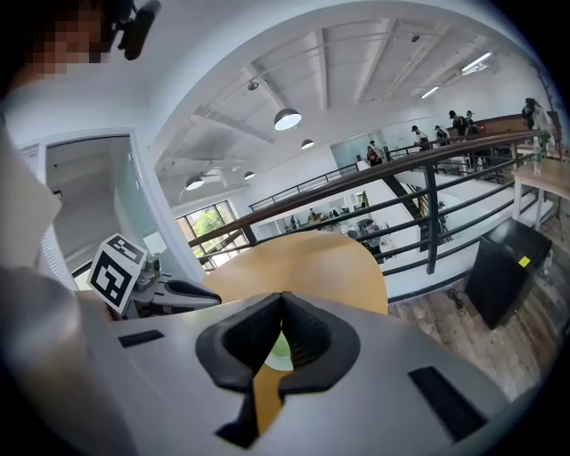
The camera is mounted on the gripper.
What's the distance from my viewpoint to the spot at x=329, y=147 (m)?
5.17 m
Any idea how far the spot at x=354, y=161 is from the spot at x=329, y=147 (m)?
1.25 m
Could you estimate how far the spot at x=340, y=164 is from the camera (m)?
5.32 m
In this image, is the spot at x=172, y=297 over 0.3 m away from the camera?
No
